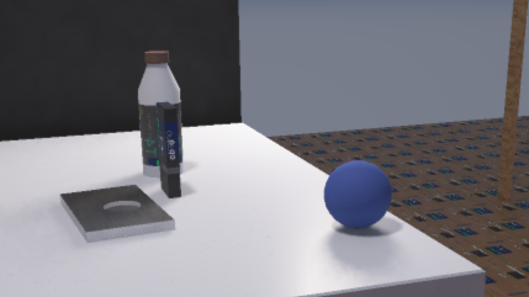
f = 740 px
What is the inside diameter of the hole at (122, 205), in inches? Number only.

1.6

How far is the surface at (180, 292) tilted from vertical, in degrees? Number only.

90

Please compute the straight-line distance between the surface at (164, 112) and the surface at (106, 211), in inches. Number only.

5.2

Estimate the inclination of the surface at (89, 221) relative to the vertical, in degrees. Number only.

89

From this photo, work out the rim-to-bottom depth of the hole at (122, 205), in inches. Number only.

0.2

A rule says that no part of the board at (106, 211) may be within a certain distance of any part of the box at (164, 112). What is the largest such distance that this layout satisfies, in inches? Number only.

1.1

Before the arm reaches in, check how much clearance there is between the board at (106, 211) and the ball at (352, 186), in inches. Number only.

5.9

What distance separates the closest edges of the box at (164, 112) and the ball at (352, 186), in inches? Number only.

7.4

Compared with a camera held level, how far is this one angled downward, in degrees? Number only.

13

